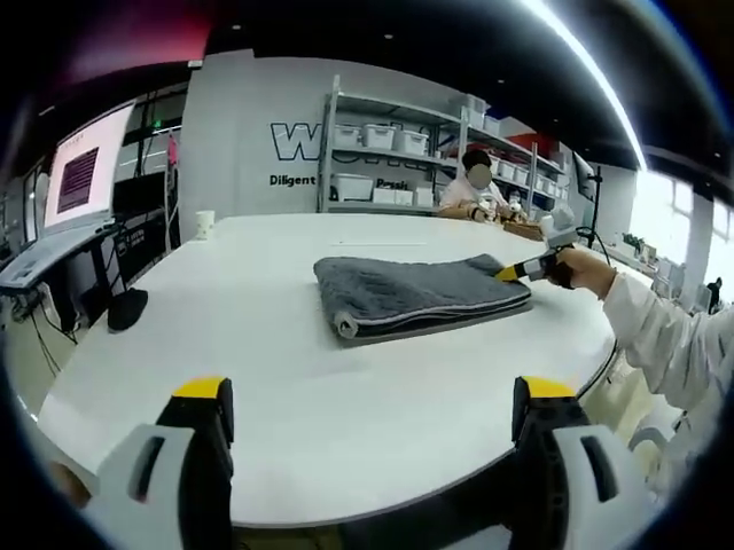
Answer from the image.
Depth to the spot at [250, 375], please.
Roughly 7.7 in.
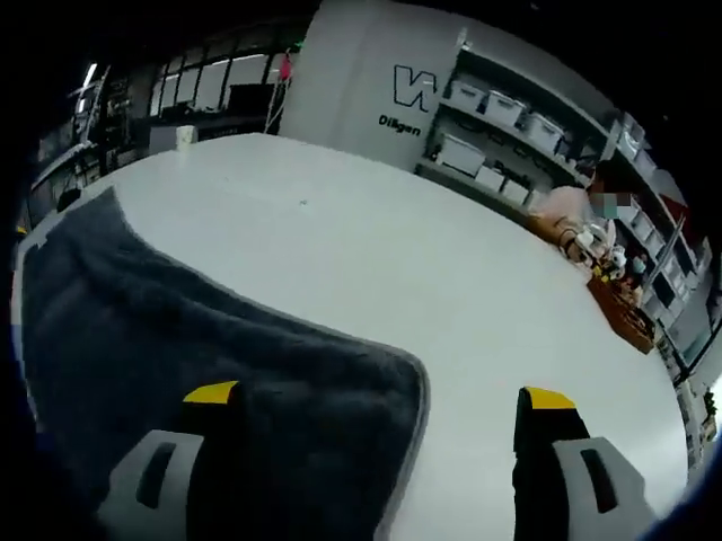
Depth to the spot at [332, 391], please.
Roughly 6.0 in.
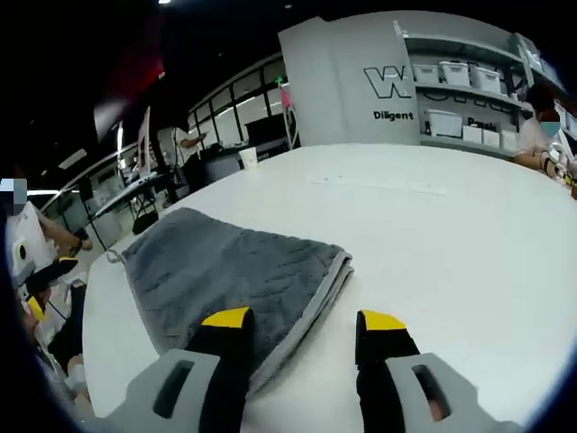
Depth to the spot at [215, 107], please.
Roughly 161.6 in.
